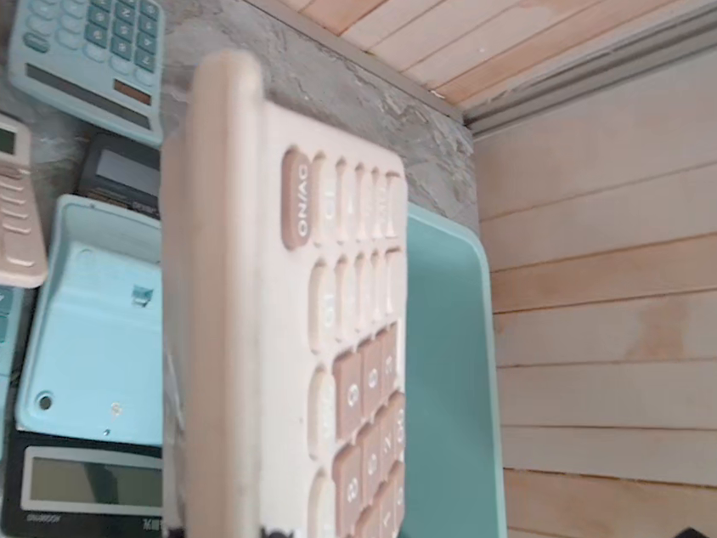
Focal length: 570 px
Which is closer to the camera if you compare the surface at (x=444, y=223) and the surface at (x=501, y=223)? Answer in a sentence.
Looking at the surface at (x=444, y=223) and the surface at (x=501, y=223), what sits nearer the lens is the surface at (x=444, y=223).

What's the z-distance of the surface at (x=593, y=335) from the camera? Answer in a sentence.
The range from the camera to the surface at (x=593, y=335) is 776 mm.

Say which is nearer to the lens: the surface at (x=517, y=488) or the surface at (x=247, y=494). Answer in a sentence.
From the camera's viewpoint, the closer of the surface at (x=517, y=488) and the surface at (x=247, y=494) is the surface at (x=247, y=494).

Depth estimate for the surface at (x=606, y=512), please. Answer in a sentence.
The distance between the lens and the surface at (x=606, y=512) is 743 mm.

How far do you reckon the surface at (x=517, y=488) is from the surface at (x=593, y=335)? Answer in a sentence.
The actual distance between the surface at (x=517, y=488) and the surface at (x=593, y=335) is close to 202 mm.

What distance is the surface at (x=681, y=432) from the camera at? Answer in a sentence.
Looking through the camera, the surface at (x=681, y=432) is about 714 mm away.

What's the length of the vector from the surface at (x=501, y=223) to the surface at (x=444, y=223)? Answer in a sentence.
As the crow flies, the surface at (x=501, y=223) to the surface at (x=444, y=223) is 405 mm.

